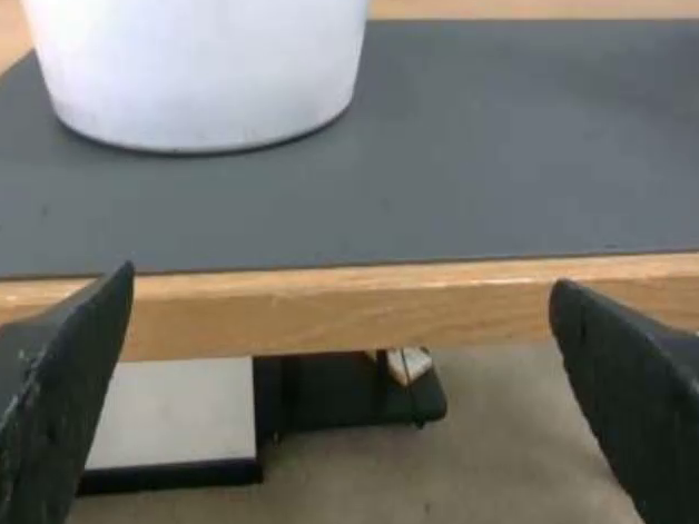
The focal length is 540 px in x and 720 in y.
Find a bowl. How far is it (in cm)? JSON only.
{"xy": [193, 17], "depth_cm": 25.2}
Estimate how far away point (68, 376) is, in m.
0.099
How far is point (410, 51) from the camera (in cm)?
46.7
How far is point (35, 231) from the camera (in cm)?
23.3
